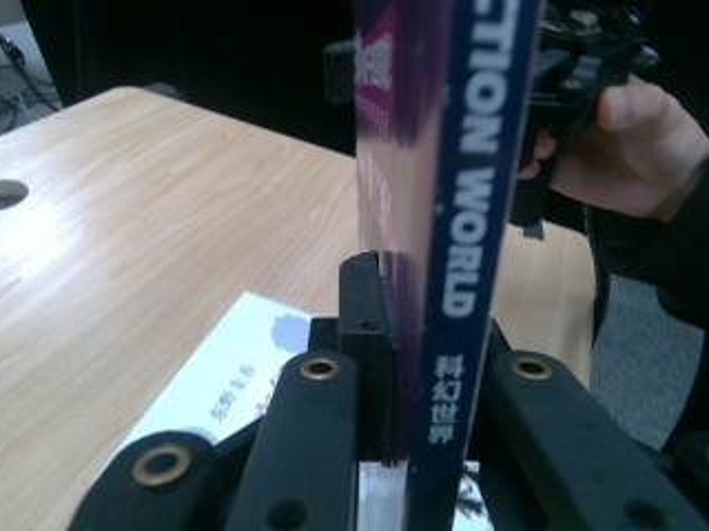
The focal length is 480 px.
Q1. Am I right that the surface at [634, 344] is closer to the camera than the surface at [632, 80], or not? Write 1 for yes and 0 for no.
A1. 0

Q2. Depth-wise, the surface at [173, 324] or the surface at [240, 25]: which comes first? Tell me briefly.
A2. The surface at [173, 324] is closest.

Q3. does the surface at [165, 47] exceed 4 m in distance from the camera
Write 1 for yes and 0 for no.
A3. 0

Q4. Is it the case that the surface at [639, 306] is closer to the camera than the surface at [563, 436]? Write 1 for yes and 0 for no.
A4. 0

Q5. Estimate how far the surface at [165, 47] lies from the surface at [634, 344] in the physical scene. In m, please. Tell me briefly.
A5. Roughly 1.66 m.

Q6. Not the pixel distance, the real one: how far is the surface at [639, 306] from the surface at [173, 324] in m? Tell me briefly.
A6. My estimate is 1.44 m.

